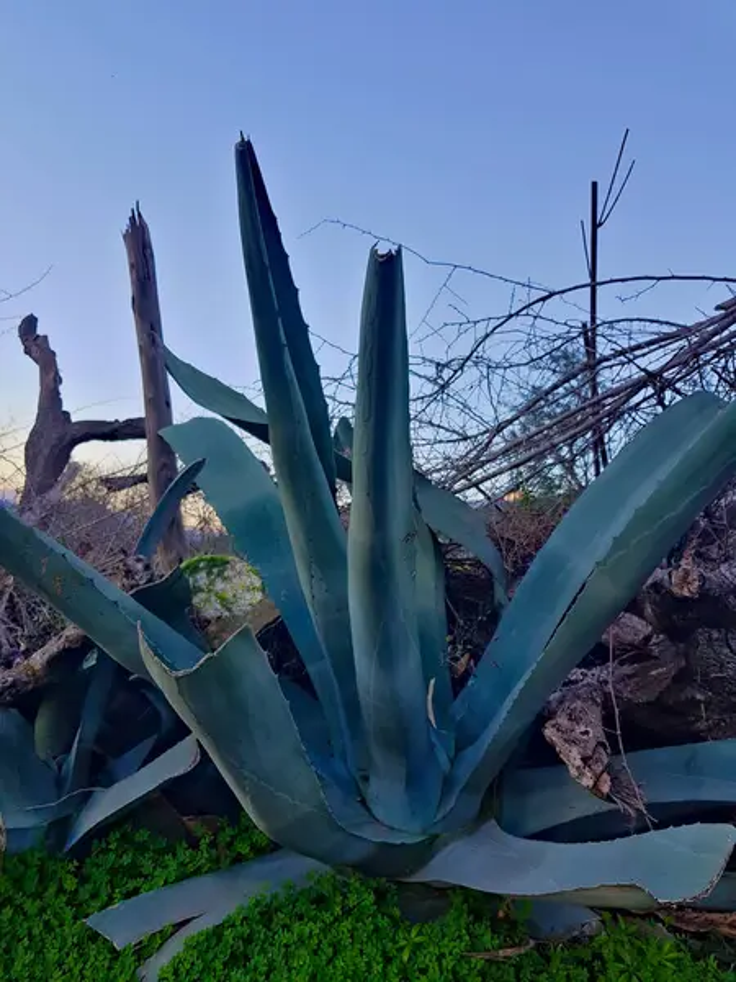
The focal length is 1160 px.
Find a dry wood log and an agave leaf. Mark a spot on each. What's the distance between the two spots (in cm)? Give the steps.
Dry wood log: at (58, 421), depth: about 402.2 cm
Agave leaf: at (295, 454), depth: about 198.5 cm
Gap in the image plane: about 97.1 cm
Depth gap = 402.2 - 198.5 = 203.7 cm
Total distance = sqrt(gap in the image plane^2 + depth gap^2) = sqrt(97.1^2 + 203.7^2) = 225.7 cm
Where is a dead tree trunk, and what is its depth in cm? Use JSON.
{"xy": [152, 377], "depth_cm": 365.6}
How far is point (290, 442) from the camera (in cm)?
197.4
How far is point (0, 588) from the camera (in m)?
2.874
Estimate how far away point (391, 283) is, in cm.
182.5
